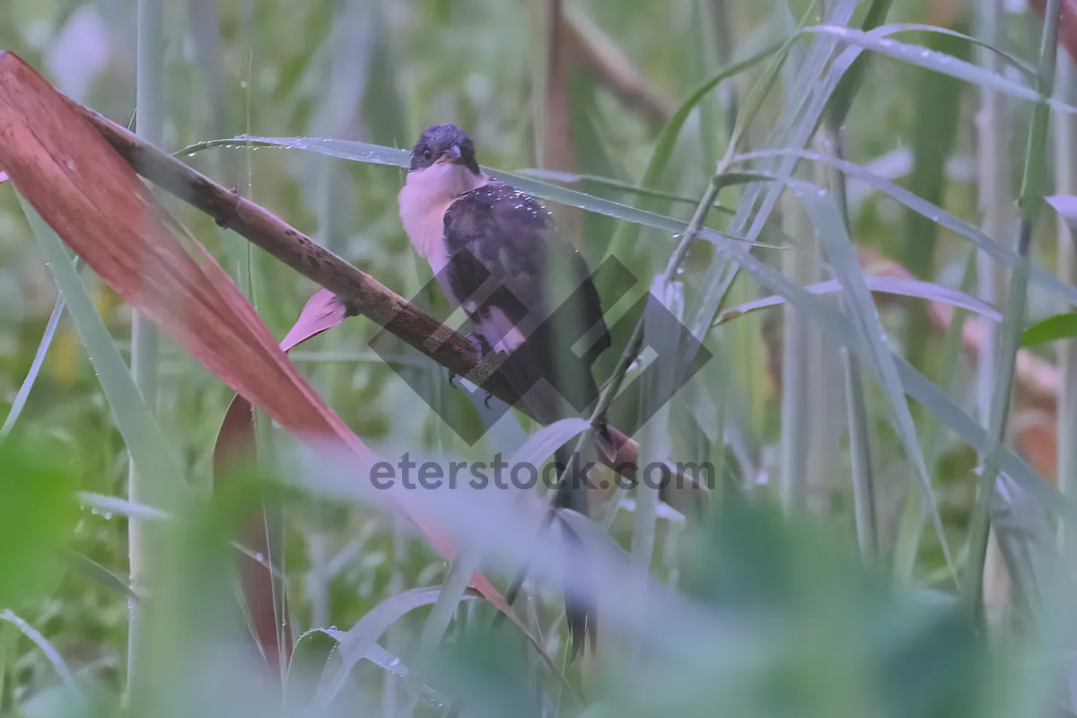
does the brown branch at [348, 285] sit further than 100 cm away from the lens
No
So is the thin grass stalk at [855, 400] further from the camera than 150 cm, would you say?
No
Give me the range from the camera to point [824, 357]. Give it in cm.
79.2 cm
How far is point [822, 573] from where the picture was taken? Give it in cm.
35.4 cm
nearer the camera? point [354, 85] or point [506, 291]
Point [354, 85]
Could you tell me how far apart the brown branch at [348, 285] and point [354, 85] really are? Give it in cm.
14.9 cm
